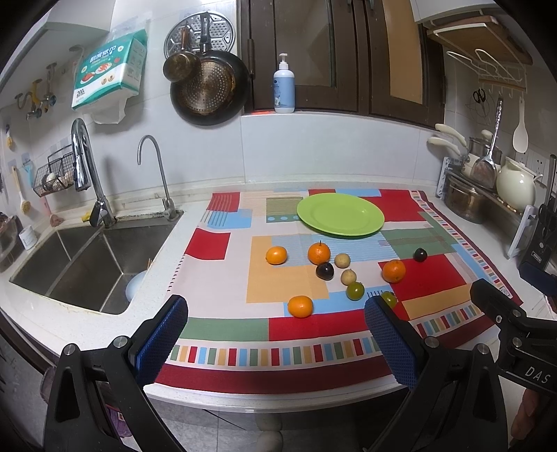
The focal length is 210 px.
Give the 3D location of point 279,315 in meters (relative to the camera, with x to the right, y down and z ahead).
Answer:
(0.005, 0.112, 0.286)

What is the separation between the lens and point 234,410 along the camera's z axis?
17.9cm

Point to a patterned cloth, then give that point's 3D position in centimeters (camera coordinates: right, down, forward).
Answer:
(222, 298), at (-8.2, 9.7, 31.3)

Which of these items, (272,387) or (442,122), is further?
(442,122)

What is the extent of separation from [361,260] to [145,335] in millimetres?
377

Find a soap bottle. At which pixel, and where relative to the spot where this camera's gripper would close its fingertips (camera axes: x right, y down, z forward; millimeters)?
(284, 87), offset (23, -442, 351)

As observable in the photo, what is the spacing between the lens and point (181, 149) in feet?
1.84

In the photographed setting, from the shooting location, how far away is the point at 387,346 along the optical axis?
0.247ft

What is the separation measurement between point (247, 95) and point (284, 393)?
62.9 cm

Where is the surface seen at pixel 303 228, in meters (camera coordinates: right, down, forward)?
(0.061, -0.017, 0.477)

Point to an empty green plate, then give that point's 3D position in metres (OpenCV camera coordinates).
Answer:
(340, 215), at (0.162, -0.052, 0.516)

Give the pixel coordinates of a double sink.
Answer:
(80, 257)

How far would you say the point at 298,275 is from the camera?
35.2 cm

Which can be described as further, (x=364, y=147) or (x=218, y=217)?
(x=364, y=147)

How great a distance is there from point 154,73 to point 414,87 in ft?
2.84

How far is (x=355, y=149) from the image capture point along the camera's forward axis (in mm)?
582

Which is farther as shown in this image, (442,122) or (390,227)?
(442,122)

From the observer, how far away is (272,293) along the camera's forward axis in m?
0.32

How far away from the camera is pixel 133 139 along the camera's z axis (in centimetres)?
51.8

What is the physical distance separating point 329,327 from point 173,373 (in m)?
0.21

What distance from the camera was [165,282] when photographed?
34.0 centimetres
